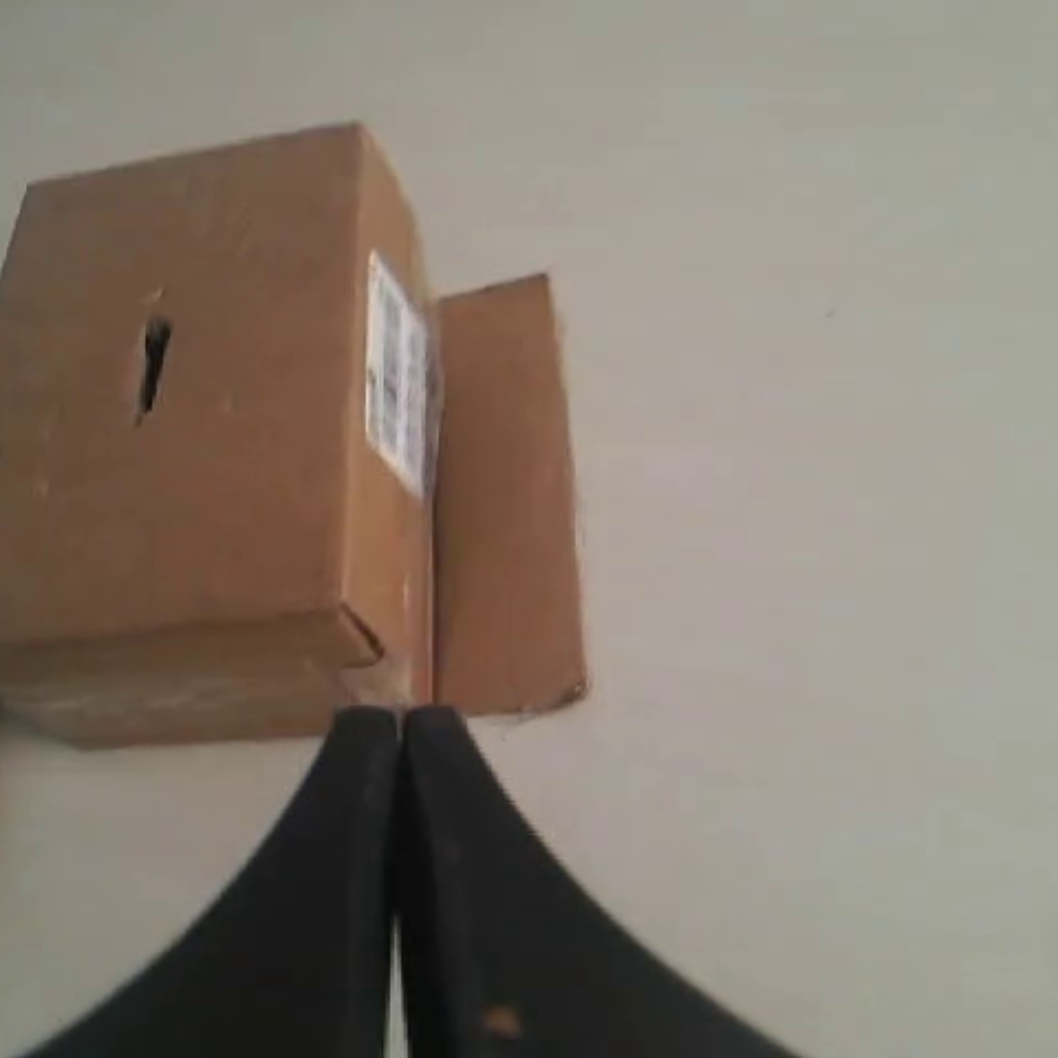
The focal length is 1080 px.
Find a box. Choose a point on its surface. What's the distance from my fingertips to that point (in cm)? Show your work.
Where the fingertips would meet: pixel (388, 776), depth ≈ 12.0 cm
Box: pixel (179, 552), depth ≈ 30.3 cm
Ahead = object depth - fingertip depth = 30.3 - 12.0 = 18.3 cm
Right of the fingertips ≈ -5.9 cm
Down from the fingertips ≈ -1.4 cm
Distance = √(ahead² + right² + down²) = √(18.3² + (-5.9)² + (-1.4)²) = 19.3 cm
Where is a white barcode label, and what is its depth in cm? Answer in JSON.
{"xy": [393, 325], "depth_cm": 36.9}
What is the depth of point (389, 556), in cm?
31.8
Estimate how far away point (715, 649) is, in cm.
35.8
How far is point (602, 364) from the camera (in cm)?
43.3
